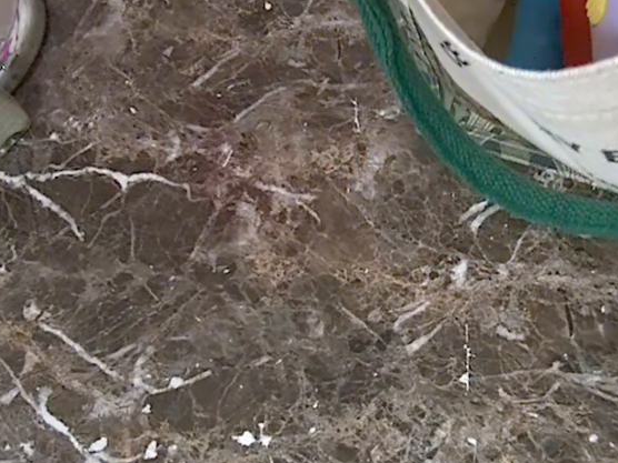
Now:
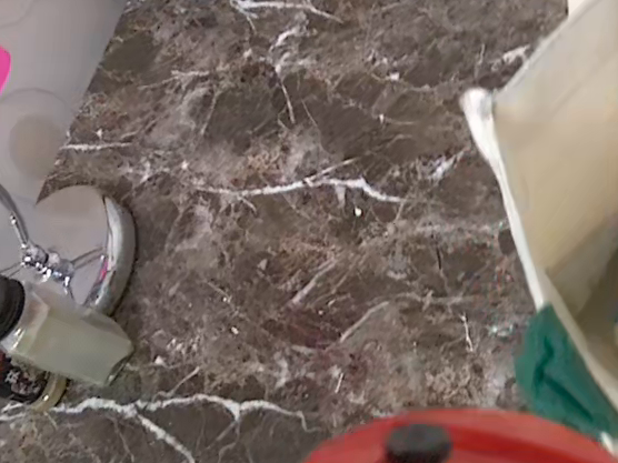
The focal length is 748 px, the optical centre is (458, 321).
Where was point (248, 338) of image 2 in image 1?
[144, 117]
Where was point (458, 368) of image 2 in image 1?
[343, 146]
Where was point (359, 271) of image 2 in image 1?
[261, 59]
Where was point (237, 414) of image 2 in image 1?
[124, 185]
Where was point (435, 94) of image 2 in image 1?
out of view
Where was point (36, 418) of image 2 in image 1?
out of view
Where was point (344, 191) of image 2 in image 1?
out of view
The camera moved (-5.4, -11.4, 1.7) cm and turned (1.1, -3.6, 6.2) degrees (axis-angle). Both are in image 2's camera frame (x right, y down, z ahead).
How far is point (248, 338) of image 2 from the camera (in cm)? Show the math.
In image 1: (144, 117)
Lens distortion: small, but non-square pixels can throw off triangulation
Depth ~ 53.3 cm
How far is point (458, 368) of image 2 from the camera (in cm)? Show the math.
In image 1: (343, 146)
Lens distortion: small, but non-square pixels can throw off triangulation
Depth ~ 45.9 cm
